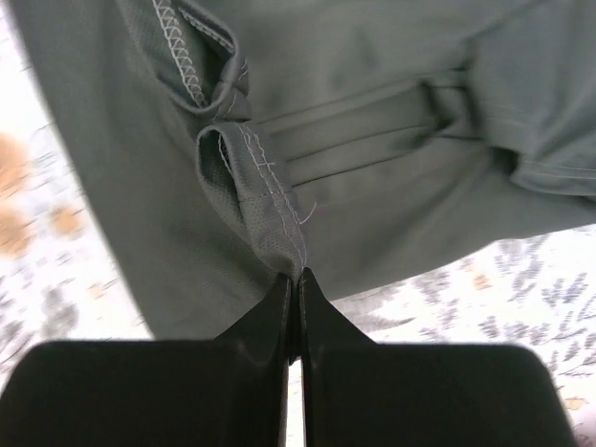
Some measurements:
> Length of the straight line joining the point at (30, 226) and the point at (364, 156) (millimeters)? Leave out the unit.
213
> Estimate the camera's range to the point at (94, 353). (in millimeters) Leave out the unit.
33
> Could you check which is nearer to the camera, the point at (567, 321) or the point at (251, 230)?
point at (251, 230)
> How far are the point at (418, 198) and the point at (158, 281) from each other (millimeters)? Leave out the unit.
175
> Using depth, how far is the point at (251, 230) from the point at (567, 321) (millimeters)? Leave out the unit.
257
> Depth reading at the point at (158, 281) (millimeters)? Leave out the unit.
239
